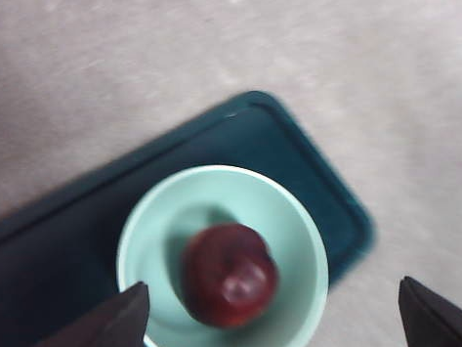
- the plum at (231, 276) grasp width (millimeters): 56
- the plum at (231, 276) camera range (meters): 0.25
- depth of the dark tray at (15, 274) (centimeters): 26
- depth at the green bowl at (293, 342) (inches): 10
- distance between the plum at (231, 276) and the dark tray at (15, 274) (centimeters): 13
